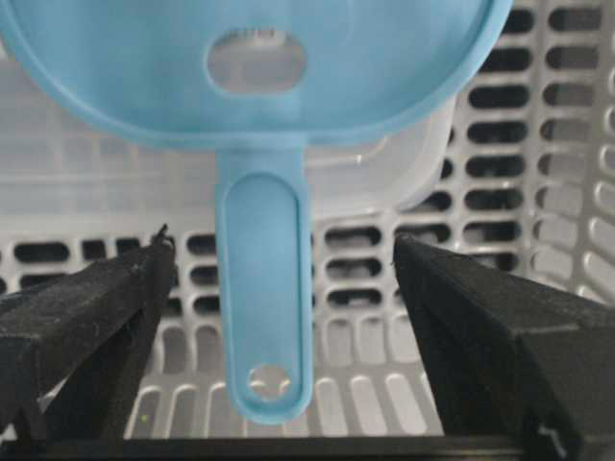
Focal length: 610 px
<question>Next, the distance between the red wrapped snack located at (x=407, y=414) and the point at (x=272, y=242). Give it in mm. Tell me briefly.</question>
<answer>There isn't a red wrapped snack in this view.</answer>
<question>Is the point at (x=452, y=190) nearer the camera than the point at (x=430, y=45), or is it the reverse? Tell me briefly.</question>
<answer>the point at (x=430, y=45)</answer>
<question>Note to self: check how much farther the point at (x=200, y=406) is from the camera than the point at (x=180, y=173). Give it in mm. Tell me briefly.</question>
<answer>I'd say 83 millimetres.</answer>
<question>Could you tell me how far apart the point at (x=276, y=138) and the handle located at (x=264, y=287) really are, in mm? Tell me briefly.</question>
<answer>Estimated: 42 millimetres.</answer>
